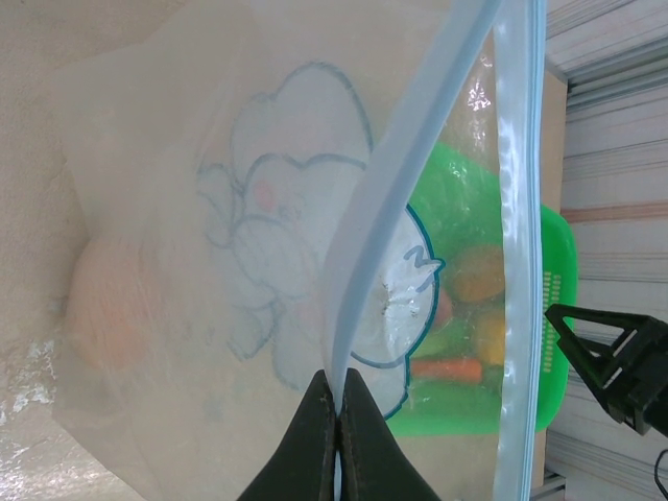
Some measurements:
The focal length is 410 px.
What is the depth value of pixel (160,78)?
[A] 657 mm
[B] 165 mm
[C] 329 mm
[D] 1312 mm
C
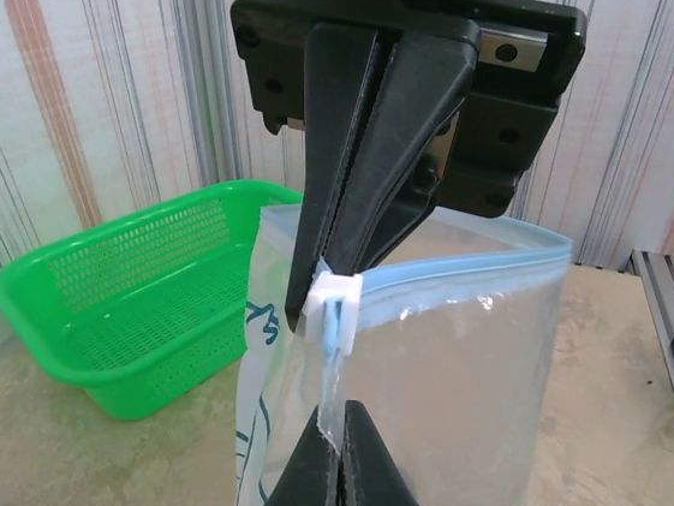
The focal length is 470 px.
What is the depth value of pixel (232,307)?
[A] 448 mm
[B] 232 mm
A
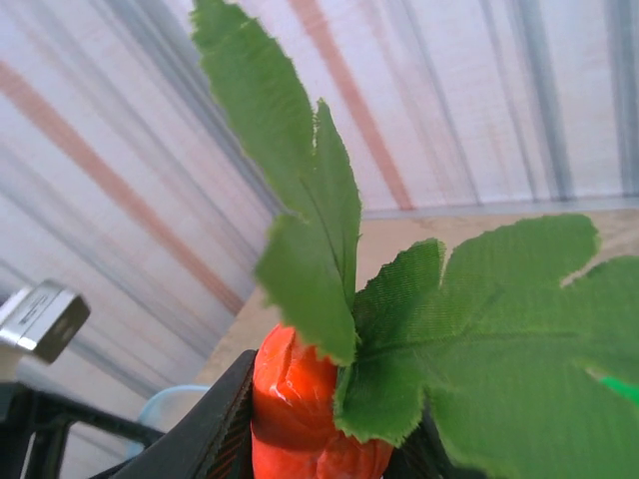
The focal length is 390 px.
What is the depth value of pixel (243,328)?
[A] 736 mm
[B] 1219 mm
A
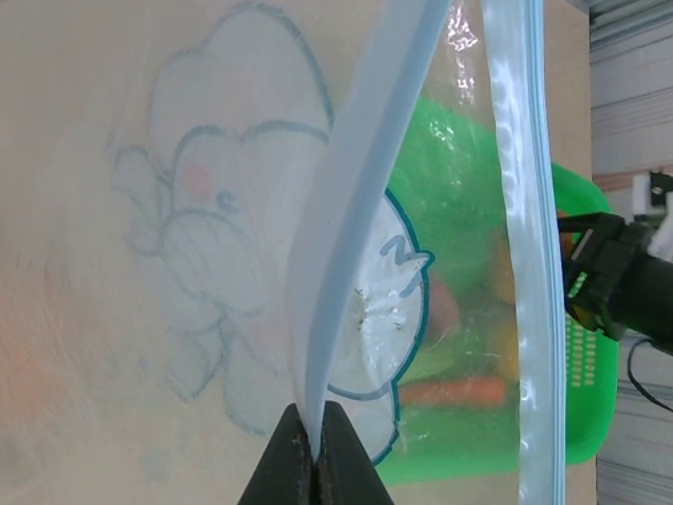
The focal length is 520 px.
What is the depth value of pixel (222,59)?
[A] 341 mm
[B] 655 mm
A
